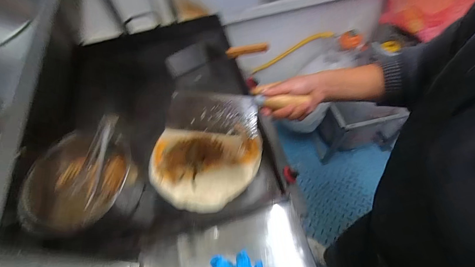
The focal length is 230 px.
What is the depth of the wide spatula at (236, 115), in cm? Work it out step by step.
Endpoints: (172, 95), (291, 100)
Actual size ~ 21.0 cm
Size in the image = sqrt((291 - 172)**2 + (100 - 95)**2) = 119 px
Distance = focal length * actual size / size in the image = 230 * 21.0 / 119 = 40.6 cm
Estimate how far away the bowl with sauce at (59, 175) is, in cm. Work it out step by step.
Endpoints: (23, 182), (124, 182)
Actual size ~ 20.8 cm
Size in the image = 124 - 23 = 101 px
Distance = focal length * actual size / size in the image = 230 * 20.8 / 101 = 47.4 cm
